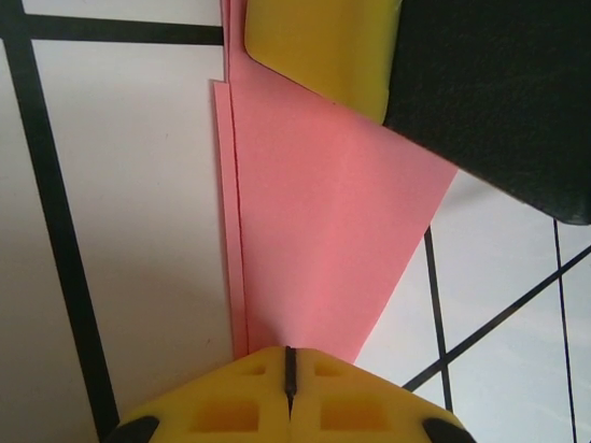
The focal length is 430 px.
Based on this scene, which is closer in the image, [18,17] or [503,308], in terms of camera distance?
[18,17]

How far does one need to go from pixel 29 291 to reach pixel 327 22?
0.065m

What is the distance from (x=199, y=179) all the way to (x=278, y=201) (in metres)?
0.020

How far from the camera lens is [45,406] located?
6.8cm

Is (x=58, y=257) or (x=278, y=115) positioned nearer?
(x=58, y=257)

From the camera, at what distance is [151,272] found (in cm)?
7.9

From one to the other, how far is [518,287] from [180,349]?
145 mm

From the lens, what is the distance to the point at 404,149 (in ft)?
0.411

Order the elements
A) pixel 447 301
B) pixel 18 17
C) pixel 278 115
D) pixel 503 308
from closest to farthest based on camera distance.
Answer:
pixel 18 17 < pixel 278 115 < pixel 447 301 < pixel 503 308

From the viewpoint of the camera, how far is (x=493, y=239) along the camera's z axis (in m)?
0.161

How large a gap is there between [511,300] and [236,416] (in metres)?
0.137

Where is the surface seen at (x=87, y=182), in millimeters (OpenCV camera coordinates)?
(-35, -7, 71)

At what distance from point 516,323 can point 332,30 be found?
0.500ft

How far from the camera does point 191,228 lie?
0.274 ft

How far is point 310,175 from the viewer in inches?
4.03

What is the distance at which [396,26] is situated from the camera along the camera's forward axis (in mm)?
62

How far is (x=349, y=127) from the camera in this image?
110 mm

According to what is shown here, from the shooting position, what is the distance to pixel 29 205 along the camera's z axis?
66 millimetres

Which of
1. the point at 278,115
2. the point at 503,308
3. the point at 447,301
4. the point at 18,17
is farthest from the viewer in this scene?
the point at 503,308

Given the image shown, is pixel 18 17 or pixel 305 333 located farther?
pixel 305 333

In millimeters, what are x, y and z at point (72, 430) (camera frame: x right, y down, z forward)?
(-37, 35, 70)

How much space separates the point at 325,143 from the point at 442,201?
55 mm

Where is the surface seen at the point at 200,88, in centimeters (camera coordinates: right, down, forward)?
(-1.9, -2.7, 8.4)
